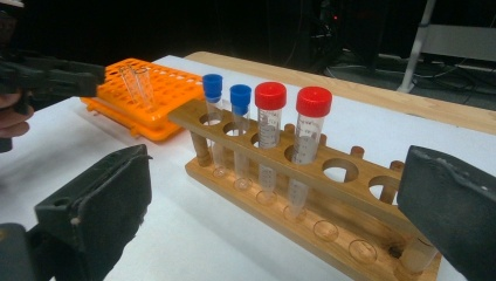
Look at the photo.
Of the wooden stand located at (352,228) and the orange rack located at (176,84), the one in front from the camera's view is the wooden stand.
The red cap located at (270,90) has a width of 2 centimeters.
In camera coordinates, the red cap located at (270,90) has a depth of 16 centimeters.
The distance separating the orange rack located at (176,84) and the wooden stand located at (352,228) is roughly 31 centimeters.
